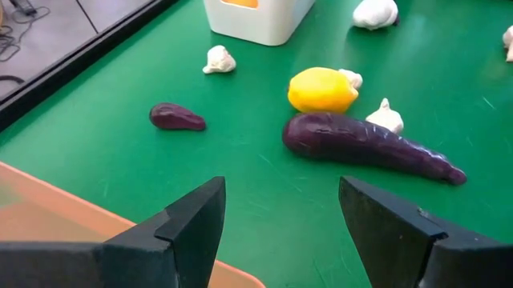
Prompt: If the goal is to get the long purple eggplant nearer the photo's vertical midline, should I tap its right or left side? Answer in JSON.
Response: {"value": "right"}

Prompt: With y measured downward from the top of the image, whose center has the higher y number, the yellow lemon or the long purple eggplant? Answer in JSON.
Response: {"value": "the long purple eggplant"}

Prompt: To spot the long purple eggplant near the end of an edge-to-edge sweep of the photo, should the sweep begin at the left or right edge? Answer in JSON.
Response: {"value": "left"}

